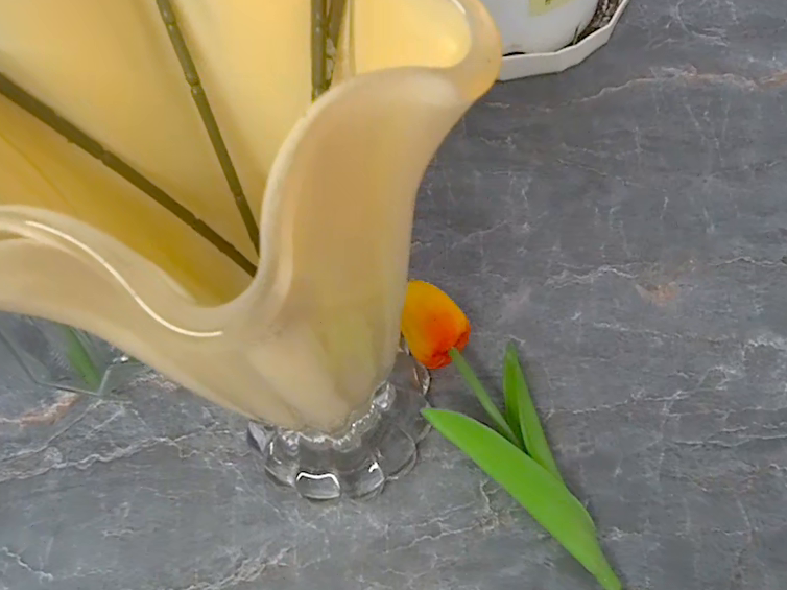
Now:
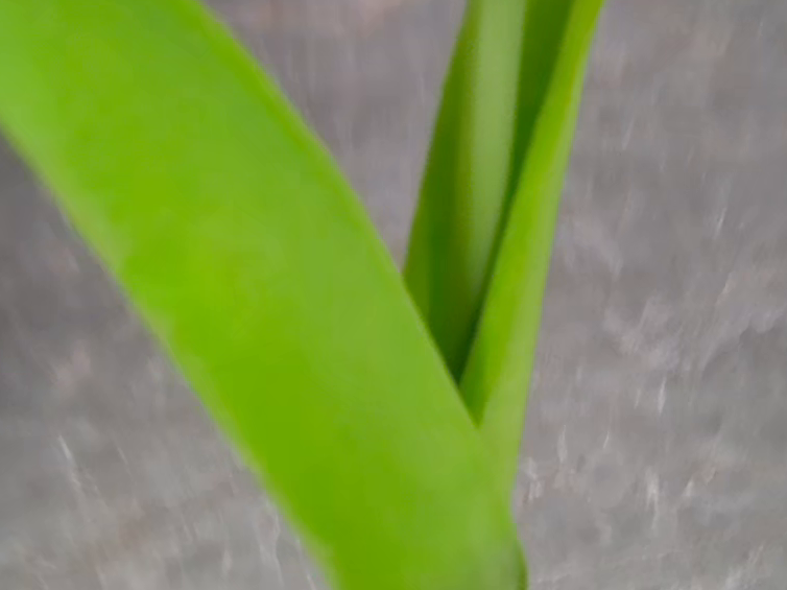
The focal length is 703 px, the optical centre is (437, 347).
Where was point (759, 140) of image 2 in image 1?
out of view
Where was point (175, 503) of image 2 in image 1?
[581, 415]
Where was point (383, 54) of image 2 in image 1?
out of view
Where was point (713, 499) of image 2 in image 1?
out of view
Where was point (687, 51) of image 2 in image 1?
out of view
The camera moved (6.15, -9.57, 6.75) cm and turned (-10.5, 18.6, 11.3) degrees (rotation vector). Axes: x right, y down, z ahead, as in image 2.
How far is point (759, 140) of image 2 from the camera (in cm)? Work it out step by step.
Match in image 1: out of view, so can't triangulate
Depth ≈ 38.7 cm
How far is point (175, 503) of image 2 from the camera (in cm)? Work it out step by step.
Match in image 1: (581, 415)
Lens distortion: small, but non-square pixels can throw off triangulation
Depth ≈ 28.5 cm
